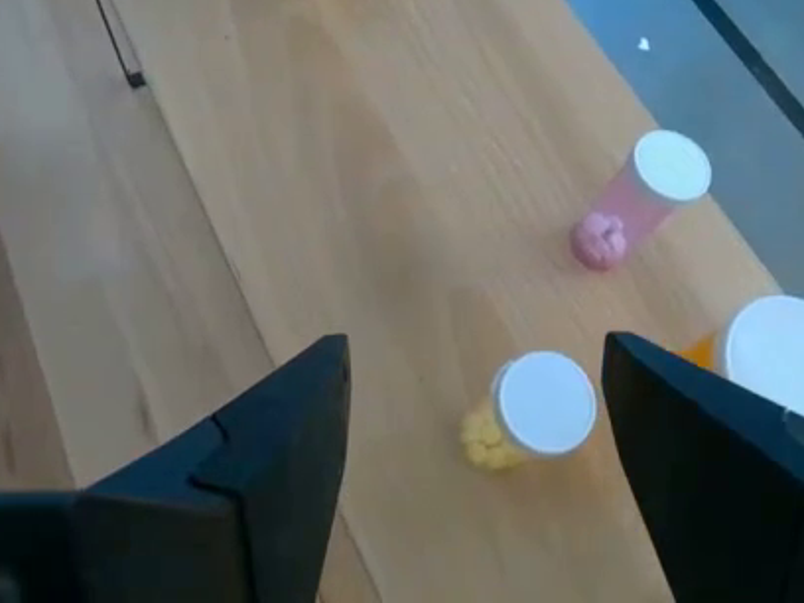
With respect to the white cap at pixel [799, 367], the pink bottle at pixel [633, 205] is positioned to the left in the frame.
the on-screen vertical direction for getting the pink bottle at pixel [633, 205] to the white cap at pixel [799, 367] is down
